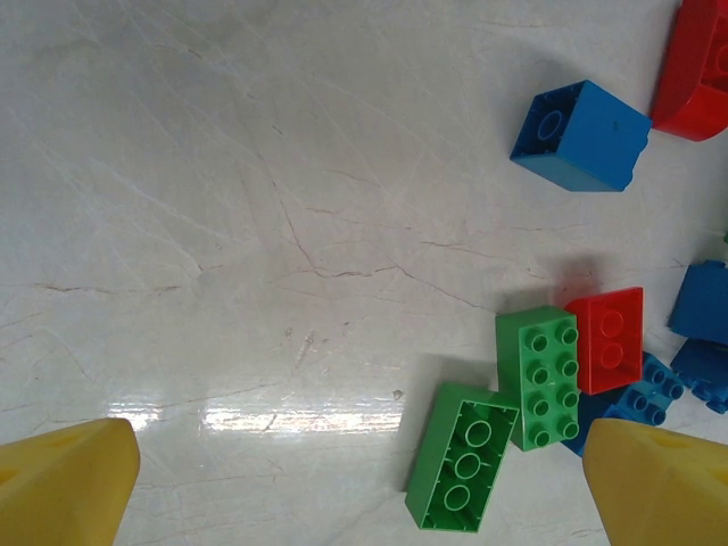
Tell me which of the spot at <582, 421> and the spot at <199, 209> sits nearer to the lens.

spot at <199, 209>

Guess how far the spot at <389, 312> is from the lens. Give it in centimeters.

20.1

Between the spot at <687, 399> and the spot at <237, 458>, which is at greater depth?

spot at <687, 399>

For this image, determine the depth of the spot at <511, 449>. Give it in centimeters.

23.4

Compute the depth of the spot at <527, 173> in camera coordinates. Give it in centimeters.

20.8

